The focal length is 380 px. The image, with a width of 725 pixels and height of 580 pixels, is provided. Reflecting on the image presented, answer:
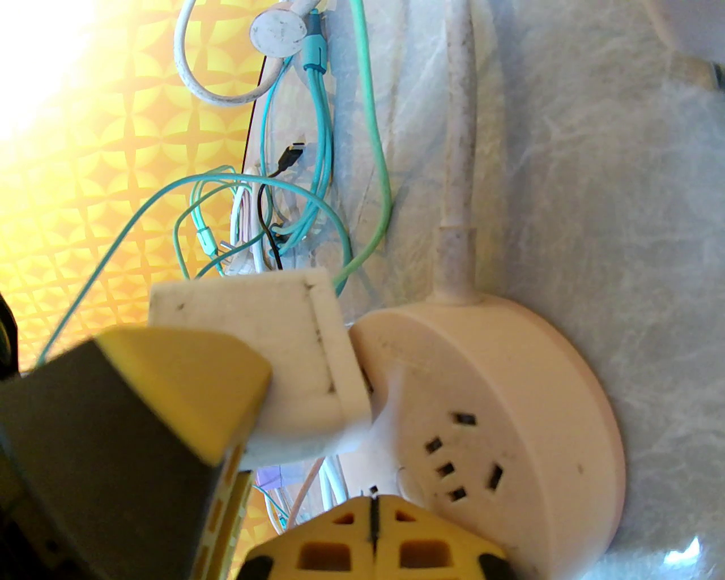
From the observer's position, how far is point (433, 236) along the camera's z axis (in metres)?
0.117

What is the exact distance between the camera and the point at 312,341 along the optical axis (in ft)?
0.314

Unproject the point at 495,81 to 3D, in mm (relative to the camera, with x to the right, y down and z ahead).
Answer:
(33, -60, 81)

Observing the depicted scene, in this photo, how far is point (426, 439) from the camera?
0.081 meters

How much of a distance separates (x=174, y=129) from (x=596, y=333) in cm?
41.8

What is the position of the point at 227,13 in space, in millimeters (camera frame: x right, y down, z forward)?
(-127, -272, 240)

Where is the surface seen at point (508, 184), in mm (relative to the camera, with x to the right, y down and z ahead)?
(35, -31, 86)

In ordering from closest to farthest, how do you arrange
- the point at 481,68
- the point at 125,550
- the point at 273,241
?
the point at 125,550
the point at 481,68
the point at 273,241

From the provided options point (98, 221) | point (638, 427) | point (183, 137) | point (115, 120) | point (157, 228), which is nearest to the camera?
point (638, 427)

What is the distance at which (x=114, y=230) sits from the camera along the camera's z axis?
40.9 centimetres

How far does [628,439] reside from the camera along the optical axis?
0.206 feet

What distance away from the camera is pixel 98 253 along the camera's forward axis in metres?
0.425

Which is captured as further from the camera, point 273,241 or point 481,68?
point 273,241

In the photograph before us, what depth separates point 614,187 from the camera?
6.0cm

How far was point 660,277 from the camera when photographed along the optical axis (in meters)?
0.054

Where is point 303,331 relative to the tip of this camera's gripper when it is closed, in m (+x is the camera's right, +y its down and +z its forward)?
(-0.018, -0.044, 0.007)

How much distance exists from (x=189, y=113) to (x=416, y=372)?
0.384 m

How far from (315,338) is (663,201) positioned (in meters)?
0.086

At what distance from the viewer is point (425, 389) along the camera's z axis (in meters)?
0.078

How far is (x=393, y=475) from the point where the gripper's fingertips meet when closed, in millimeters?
9

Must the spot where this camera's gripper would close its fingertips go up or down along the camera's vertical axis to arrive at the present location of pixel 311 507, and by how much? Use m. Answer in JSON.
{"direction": "down", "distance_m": 0.133}

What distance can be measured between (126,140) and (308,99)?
266mm

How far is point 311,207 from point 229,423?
0.140 metres

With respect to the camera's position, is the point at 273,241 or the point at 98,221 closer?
the point at 273,241

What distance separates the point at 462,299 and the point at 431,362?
18 mm

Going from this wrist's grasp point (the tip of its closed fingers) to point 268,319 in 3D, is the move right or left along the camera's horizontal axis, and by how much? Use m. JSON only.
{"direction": "left", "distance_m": 0.028}

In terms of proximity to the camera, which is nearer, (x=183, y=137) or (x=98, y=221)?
(x=183, y=137)
